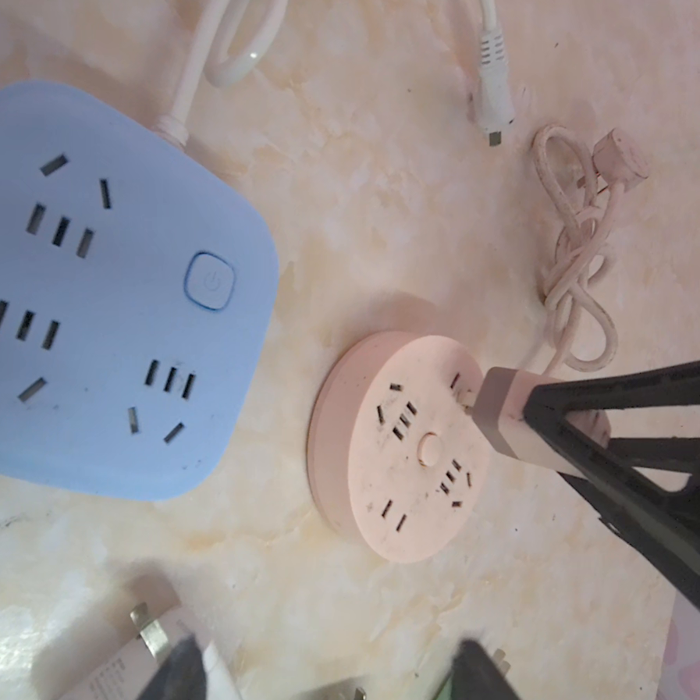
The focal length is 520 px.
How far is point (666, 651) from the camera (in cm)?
61.1
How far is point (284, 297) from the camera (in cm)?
21.9
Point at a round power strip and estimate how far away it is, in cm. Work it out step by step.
Location: (399, 449)
Edges: (388, 559), (411, 334)
Apparent size = √((411 − 388)² + (559 − 334)²) = 226 px
Physical size ≈ 9.4 cm
Depth = focal length × physical size / apparent size = 520 × 9.4 / 226 = 21.6 cm
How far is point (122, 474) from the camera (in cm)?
15.4
